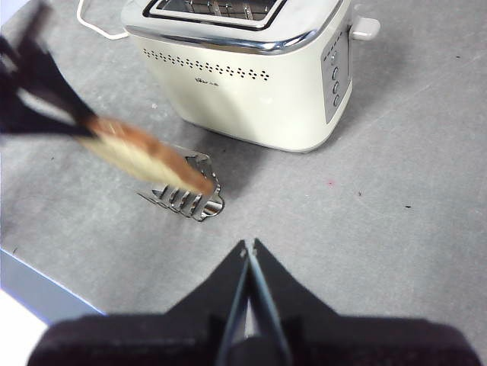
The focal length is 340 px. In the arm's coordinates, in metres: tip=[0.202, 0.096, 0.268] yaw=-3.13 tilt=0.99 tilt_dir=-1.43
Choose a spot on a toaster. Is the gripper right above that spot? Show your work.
Toaster: pixel (250, 68)
Where the gripper would land: (301, 363)
Gap right in the picture ~ -0.019 m
Gap up in the picture ~ 0.241 m
Picture right, in the arm's axes = (cos(yaw), sin(yaw)) = (cos(-3.13), sin(-3.13)) = (-1.000, -0.012)
Picture up, in the arm's axes = (-sin(yaw), cos(yaw)) = (0.012, -1.000)
Move = gap right * picture right + gap up * picture up = -0.019 * (-1.000, -0.012) + 0.241 * (0.012, -1.000) = (0.022, -0.241) m
New position = tip + move = (0.202, 0.096) + (0.022, -0.241) = (0.224, -0.145) m
Length of the move = sqrt(0.022**2 + (-0.241)**2) = 0.242 m
Lined up (within 0.02 m)? 0.242 >= 0.02, so no
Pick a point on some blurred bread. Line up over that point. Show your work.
Blurred bread: pixel (144, 156)
Where the gripper would land: (301, 363)
Gap right in the picture ~ -0.123 m
Gap up in the picture ~ 0.157 m
Picture right, in the arm's axes = (cos(yaw), sin(yaw)) = (cos(-3.13), sin(-3.13)) = (-1.000, -0.012)
Picture up, in the arm's axes = (-sin(yaw), cos(yaw)) = (0.012, -1.000)
Move = gap right * picture right + gap up * picture up = -0.123 * (-1.000, -0.012) + 0.157 * (0.012, -1.000) = (0.125, -0.156) m
New position = tip + move = (0.202, 0.096) + (0.125, -0.156) = (0.327, -0.060) m
Length of the move = sqrt(0.125**2 + (-0.156)**2) = 0.200 m
Lined up already (within 0.02 m)? 0.200 >= 0.02, so no
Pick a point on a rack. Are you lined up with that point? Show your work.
Rack: pixel (186, 200)
Where the gripper would land: (301, 363)
Gap right in the picture ~ -0.139 m
Gap up in the picture ~ 0.201 m
Picture right, in the arm's axes = (cos(yaw), sin(yaw)) = (cos(-3.13), sin(-3.13)) = (-1.000, -0.012)
Picture up, in the arm's axes = (-sin(yaw), cos(yaw)) = (0.012, -1.000)
Move = gap right * picture right + gap up * picture up = -0.139 * (-1.000, -0.012) + 0.201 * (0.012, -1.000) = (0.141, -0.199) m
New position = tip + move = (0.202, 0.096) + (0.141, -0.199) = (0.343, -0.103) m
Length of the move = sqrt(0.141**2 + (-0.199)**2) = 0.244 m
Lined up (within 0.02 m)? 0.244 >= 0.02, so no
